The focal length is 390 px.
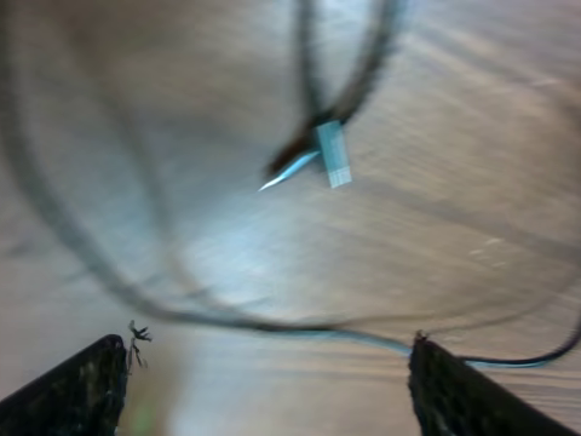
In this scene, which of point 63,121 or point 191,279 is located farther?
point 191,279

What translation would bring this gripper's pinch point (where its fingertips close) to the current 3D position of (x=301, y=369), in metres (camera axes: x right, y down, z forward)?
(0.013, 0.072, 0.178)

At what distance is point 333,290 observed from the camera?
0.235 metres

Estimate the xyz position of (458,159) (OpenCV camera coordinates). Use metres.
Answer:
(0.082, -0.029, 0.196)

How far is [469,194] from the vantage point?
20.8cm

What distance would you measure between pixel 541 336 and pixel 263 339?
0.635 ft

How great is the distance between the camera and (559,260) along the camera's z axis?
241 millimetres

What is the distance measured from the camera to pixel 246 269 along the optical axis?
0.220 m

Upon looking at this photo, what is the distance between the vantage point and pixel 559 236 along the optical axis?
0.231 m

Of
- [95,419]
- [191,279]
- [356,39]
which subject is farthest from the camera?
[191,279]

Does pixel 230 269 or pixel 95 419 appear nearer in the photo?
pixel 95 419

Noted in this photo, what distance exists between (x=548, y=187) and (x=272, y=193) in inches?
5.72

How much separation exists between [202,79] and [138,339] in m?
0.166

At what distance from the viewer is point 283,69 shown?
0.165 meters

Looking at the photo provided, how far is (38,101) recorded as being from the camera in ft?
0.527

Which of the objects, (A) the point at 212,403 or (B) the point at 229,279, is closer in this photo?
(B) the point at 229,279

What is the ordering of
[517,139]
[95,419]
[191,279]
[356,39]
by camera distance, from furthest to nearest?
[191,279]
[517,139]
[356,39]
[95,419]

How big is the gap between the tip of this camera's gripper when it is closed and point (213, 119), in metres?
0.114

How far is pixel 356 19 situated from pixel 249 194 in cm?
9.0

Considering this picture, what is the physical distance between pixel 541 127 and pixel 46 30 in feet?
0.725

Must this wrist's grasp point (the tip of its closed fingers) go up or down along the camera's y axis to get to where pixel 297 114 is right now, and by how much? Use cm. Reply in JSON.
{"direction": "up", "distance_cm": 8.0}

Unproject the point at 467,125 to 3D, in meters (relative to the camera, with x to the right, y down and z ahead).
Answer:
(0.083, -0.043, 0.187)

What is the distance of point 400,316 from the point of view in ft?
0.832

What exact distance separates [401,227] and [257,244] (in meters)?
0.078

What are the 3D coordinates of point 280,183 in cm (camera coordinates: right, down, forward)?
(-0.5, -1.7, 19.3)

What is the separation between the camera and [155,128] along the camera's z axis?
17.2cm

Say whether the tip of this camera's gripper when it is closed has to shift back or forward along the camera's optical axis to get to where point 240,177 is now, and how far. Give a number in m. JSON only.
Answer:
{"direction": "forward", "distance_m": 0.094}
